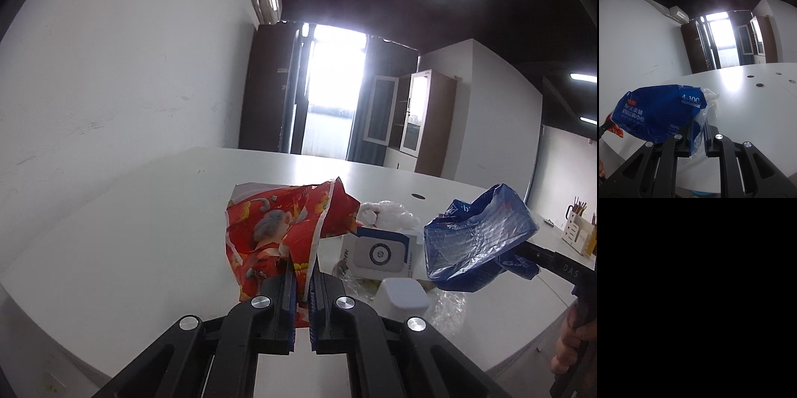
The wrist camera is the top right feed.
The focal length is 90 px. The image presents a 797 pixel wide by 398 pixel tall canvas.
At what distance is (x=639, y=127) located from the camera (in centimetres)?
11.5

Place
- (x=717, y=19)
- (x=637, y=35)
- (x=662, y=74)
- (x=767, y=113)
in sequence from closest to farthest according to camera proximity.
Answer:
(x=767, y=113)
(x=637, y=35)
(x=662, y=74)
(x=717, y=19)

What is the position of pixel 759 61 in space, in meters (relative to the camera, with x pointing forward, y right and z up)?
(2.229, 1.875, 1.143)

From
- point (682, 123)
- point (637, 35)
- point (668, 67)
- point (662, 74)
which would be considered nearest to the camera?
point (682, 123)

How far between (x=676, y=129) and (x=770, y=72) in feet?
2.921

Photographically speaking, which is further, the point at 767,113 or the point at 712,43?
the point at 712,43

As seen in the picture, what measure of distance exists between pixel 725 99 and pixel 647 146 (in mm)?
432

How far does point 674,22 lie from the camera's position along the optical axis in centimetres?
177.5

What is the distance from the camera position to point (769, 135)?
0.659 feet

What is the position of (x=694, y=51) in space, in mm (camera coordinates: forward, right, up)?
(2361, -99, 1320)

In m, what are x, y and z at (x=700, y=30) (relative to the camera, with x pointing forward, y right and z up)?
(2.268, 0.068, 2.052)

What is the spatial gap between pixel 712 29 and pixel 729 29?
2.253 ft

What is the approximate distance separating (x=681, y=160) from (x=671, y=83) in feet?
3.320

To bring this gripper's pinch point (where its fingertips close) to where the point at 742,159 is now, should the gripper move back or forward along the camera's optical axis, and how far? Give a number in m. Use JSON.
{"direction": "back", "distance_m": 0.073}

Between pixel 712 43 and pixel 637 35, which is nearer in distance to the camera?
pixel 637 35

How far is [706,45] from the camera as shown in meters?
2.870

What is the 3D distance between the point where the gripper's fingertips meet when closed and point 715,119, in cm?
22.5

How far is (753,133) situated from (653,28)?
1807mm

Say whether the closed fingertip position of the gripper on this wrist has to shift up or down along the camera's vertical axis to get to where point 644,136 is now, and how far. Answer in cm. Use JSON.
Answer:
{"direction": "down", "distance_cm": 2.5}

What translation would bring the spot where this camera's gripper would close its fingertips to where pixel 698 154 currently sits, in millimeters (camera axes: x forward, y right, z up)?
(96, 1, -122)

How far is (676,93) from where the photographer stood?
0.425 feet

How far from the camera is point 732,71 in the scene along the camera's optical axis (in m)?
0.891

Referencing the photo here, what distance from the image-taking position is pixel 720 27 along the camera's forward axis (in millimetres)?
2726

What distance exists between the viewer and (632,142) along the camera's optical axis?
1.004 feet

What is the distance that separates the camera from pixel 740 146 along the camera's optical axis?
0.068 m

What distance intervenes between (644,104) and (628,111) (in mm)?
29

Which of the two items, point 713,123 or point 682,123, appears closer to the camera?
point 682,123
